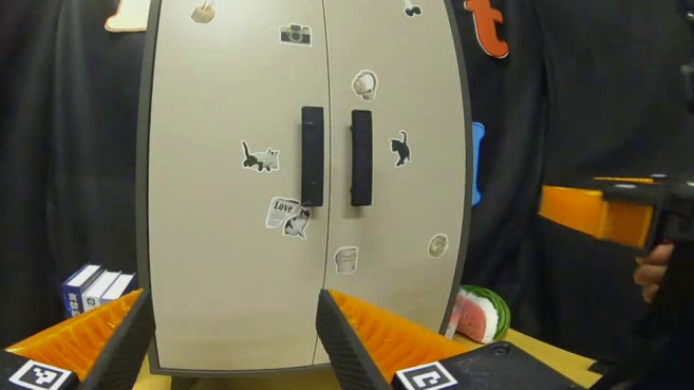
### Report the depth value at the spot at <91, 238>. I need it in cm.
About 71.5cm from the camera.

### What's the z-distance of the spot at <329, 337> from the camera? I need it in cm.
14.1cm from the camera.

### Estimate the true distance between the spot at <115, 316> and the spot at <360, 113>. I need it in cm.
Roughly 40.4cm.

### What distance separates the spot at <476, 316> from the camera? I need it in cm.
Its depth is about 75.9cm.

